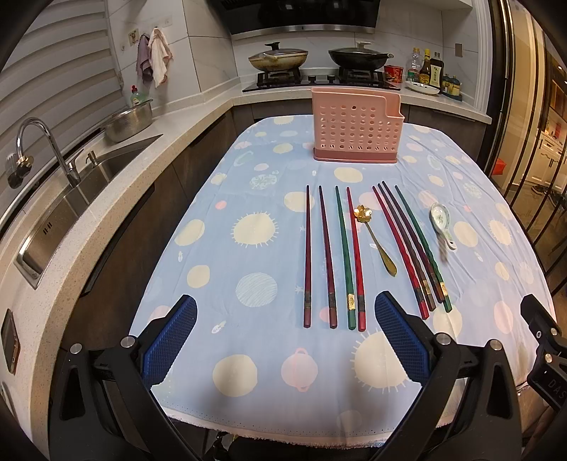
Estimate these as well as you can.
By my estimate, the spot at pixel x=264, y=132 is 22.6 inches from the camera.
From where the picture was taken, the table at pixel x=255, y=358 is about 7.4 inches away.
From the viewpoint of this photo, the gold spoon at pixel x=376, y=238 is 10.9 inches away.
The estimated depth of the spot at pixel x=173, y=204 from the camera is 20.7 inches.
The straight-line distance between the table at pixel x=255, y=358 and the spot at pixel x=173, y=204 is 18.6 inches.
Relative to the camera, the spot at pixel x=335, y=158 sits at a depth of 16.7 inches.
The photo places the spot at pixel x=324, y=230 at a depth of 11.6 inches.
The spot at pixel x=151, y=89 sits 29.9 inches from the camera.
